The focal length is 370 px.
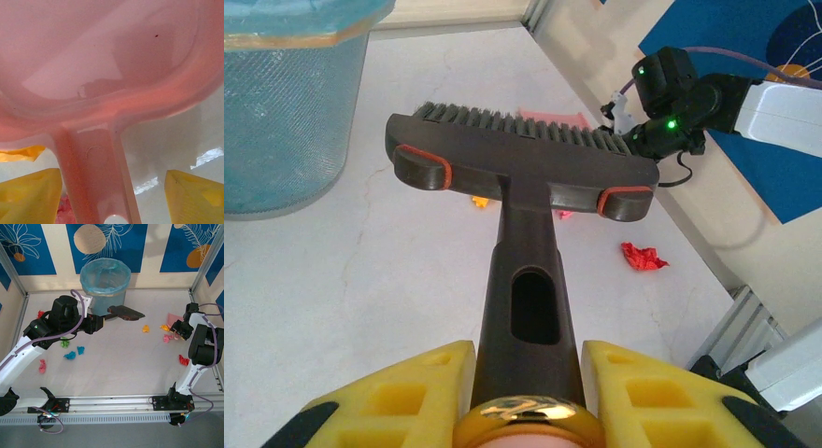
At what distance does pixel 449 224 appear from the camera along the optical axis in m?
0.50

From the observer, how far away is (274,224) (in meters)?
0.41

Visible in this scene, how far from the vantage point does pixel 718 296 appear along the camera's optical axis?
26.06 inches

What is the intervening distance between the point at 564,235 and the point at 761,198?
0.36 m

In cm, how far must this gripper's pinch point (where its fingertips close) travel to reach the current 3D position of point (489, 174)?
8.9

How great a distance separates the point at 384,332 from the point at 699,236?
0.62 meters

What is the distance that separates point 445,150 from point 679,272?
584 mm

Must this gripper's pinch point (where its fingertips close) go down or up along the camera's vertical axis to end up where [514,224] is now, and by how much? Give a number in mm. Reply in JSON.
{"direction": "up", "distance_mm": 35}

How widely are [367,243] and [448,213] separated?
11.4 cm

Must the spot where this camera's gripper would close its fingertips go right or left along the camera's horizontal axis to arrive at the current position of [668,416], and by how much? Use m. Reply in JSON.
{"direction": "right", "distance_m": 0.022}

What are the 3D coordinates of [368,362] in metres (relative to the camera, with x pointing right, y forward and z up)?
(-0.163, 0.385, -0.147)

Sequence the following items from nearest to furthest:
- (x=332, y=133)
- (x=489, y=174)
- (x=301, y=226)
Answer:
1. (x=489, y=174)
2. (x=332, y=133)
3. (x=301, y=226)

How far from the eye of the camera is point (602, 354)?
82 millimetres

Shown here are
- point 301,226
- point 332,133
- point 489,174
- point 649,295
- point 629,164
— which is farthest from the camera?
point 649,295

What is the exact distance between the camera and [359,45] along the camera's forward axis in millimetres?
288

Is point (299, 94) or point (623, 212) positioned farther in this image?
point (299, 94)

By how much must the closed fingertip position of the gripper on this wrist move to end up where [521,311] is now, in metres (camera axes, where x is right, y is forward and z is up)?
(-0.002, 0.002, 0.012)

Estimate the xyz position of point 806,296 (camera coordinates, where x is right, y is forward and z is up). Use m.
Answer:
(0.498, 0.642, -0.129)

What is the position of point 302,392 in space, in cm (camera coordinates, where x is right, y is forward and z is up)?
(-21.3, 35.0, -16.3)

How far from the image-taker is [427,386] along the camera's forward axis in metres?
0.07

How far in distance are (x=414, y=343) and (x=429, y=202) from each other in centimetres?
18.6

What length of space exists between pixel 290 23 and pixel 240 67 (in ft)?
0.15

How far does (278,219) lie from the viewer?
41.2 centimetres

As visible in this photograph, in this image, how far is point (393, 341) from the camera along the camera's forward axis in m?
0.41

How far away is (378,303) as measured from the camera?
0.42 metres

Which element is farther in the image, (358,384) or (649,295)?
(649,295)

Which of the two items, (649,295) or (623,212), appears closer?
(623,212)
